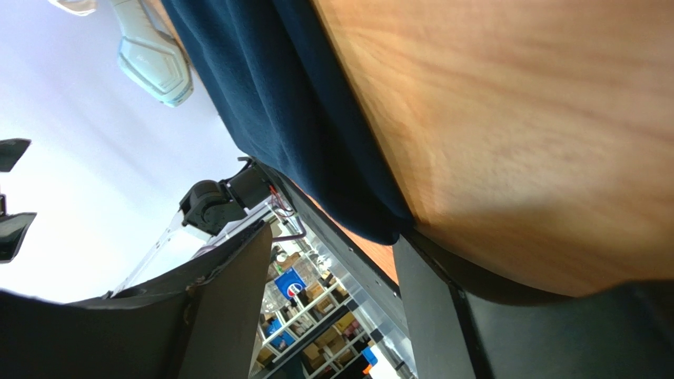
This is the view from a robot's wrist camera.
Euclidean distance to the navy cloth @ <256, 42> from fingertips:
3.2 inches
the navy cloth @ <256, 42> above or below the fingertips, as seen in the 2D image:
above
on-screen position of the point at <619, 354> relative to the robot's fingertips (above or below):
below
